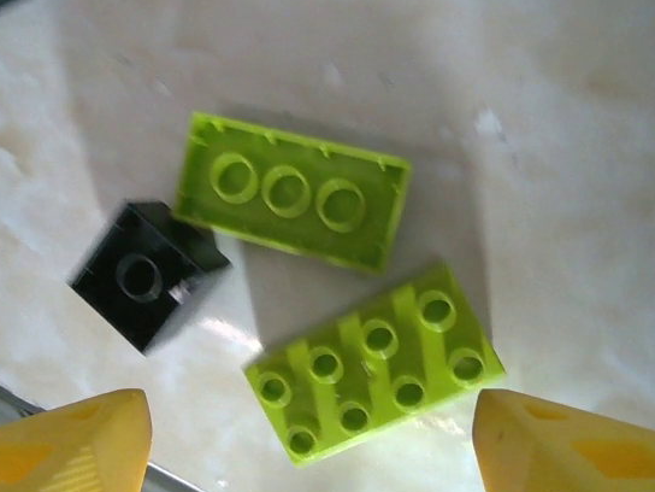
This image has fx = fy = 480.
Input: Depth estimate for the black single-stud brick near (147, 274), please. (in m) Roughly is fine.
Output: 0.13 metres from the camera.
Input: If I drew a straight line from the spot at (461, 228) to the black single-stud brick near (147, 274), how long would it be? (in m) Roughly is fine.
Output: It comes to 0.09 metres.
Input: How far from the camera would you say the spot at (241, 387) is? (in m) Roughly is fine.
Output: Its depth is about 0.15 metres.
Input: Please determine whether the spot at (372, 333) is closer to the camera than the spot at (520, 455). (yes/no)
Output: No.
